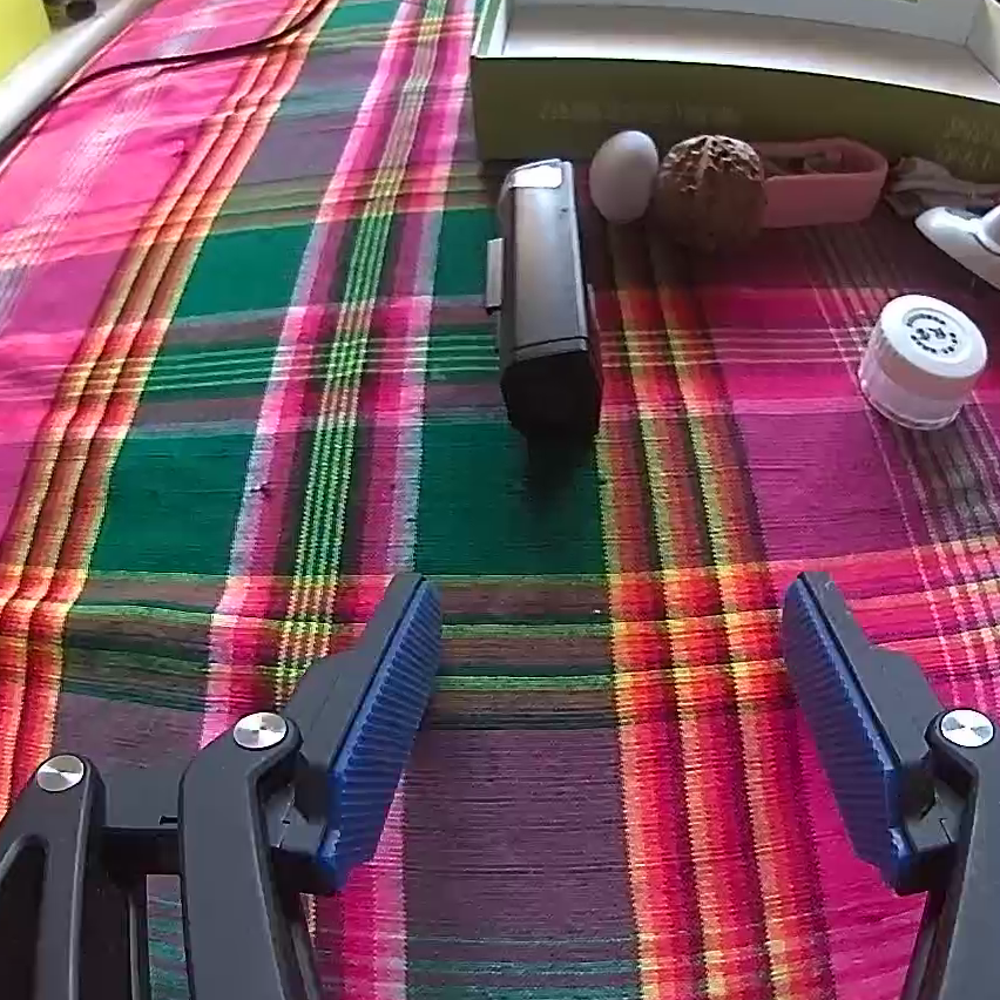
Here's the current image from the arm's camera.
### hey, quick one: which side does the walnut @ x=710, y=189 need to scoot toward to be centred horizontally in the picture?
Left.

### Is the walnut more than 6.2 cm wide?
No.

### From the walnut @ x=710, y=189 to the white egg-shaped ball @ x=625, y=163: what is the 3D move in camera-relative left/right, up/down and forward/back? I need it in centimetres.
Left 2.1 cm; up 1.0 cm; forward 1.0 cm.

